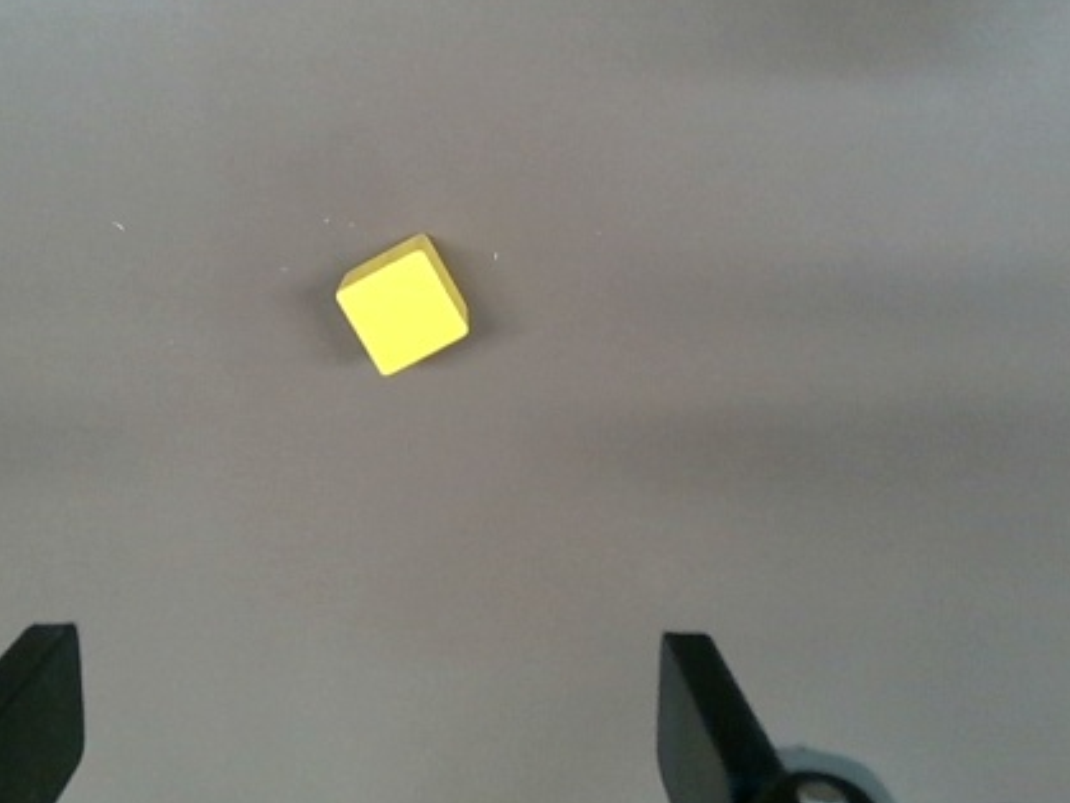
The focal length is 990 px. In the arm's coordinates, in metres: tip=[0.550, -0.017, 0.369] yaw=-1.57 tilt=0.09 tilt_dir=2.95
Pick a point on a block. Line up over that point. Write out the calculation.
Block: at (401, 304)
Where the gripper would land: (426, 287)
Error right in the picture ≈ -0.012 m
Error up in the picture ≈ -0.008 m
Picture right, in the arm's axes = (cos(yaw), sin(yaw)) = (cos(-1.57), sin(-1.57)) = (0.001, -1.000)
Picture up, in the arm's axes = (-sin(yaw), cos(yaw)) = (1.000, 0.001)
Move = error right × picture right + error up × picture up = -0.012 × (0.001, -1.000) + (-0.008) × (1.000, 0.001) = (-0.008, 0.012) m
Target = tip + move = (0.550, -0.017) + (-0.008, 0.012) = (0.542, -0.005) m
Length of the move = √((-0.008)² + 0.012²) = 0.014 m
Lined up before the move (within 0.02 m)? 0.014 < 0.02, so yes
